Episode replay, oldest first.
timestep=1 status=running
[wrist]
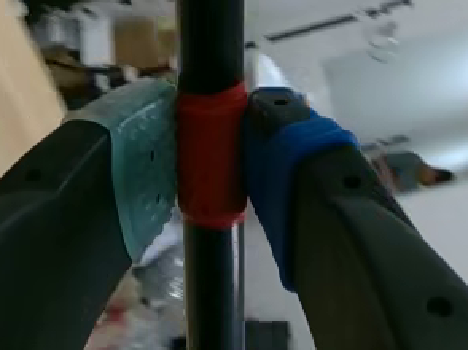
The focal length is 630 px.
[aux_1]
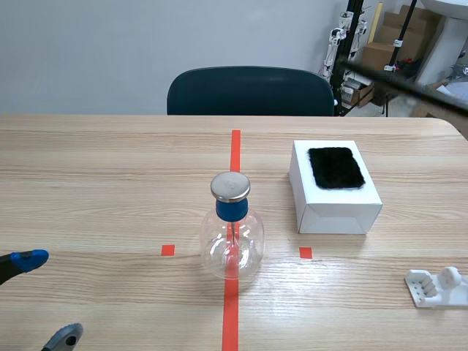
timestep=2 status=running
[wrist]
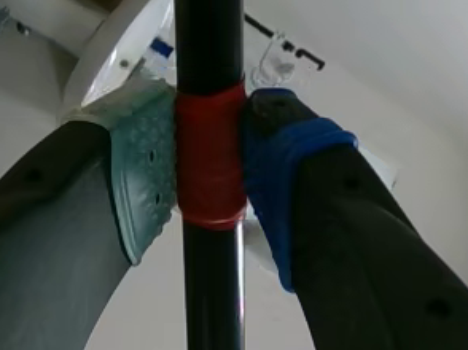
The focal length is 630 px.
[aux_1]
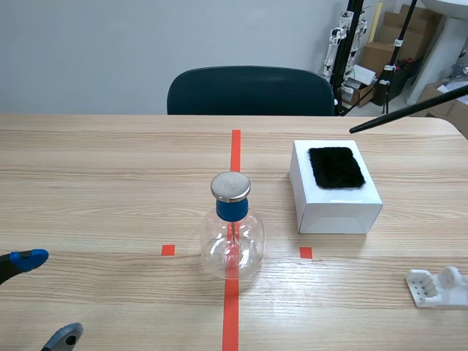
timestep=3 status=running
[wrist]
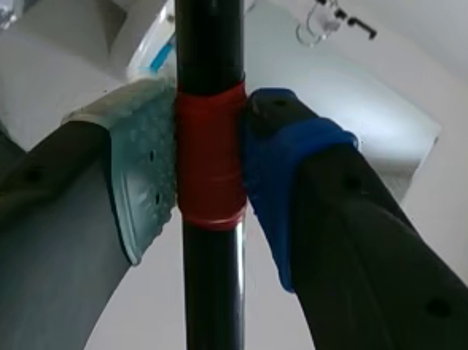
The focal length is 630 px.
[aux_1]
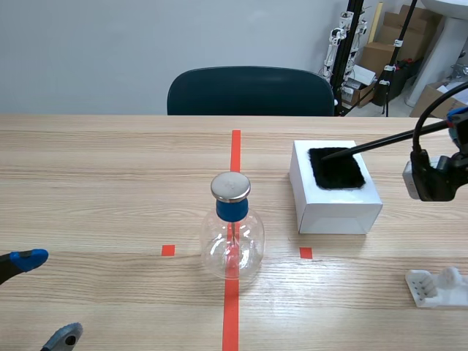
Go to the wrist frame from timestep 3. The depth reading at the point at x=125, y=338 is 2.45 m.
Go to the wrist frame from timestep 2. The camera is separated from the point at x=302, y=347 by 2.48 m.
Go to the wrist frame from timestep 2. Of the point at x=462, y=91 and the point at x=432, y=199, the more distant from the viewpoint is the point at x=432, y=199.
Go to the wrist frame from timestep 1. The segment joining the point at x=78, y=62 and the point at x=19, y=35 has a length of 1.61 m.
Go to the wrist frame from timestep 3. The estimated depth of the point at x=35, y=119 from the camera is 2.34 m.
